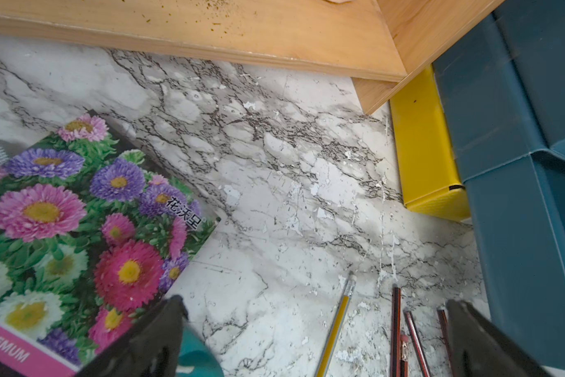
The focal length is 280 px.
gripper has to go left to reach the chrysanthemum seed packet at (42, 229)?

yep

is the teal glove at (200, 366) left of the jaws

yep

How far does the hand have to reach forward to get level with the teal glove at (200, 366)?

32 mm

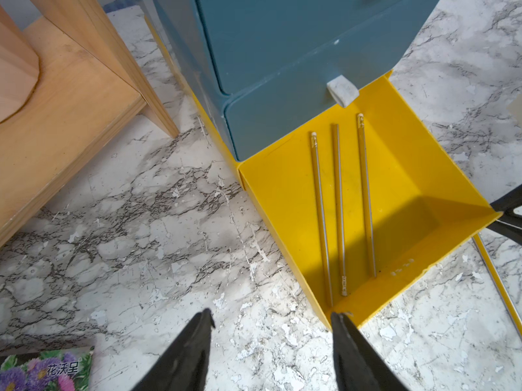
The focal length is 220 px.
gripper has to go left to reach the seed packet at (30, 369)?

yep

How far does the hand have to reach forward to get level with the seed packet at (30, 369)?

51 mm

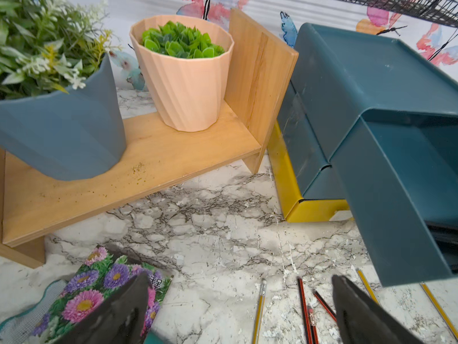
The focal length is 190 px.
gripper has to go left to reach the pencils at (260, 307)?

nope

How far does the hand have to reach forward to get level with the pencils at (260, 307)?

98 mm

